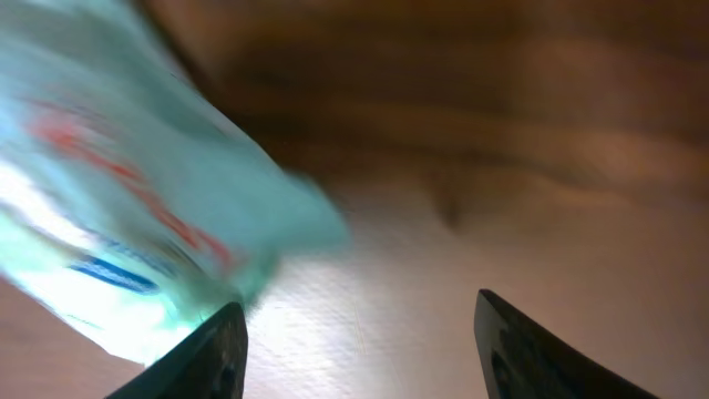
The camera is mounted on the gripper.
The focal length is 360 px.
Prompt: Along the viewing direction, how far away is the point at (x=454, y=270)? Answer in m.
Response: Roughly 0.121 meters.

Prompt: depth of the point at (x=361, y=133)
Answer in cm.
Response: Somewhere near 10.4 centimeters.

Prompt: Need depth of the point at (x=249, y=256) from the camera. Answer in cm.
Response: 10.7 centimeters or so.

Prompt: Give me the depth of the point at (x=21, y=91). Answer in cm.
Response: Approximately 8.7 centimeters.

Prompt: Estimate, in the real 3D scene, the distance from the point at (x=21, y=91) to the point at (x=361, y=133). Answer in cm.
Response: Roughly 8.6 centimeters.

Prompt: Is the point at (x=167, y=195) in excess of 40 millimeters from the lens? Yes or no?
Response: yes

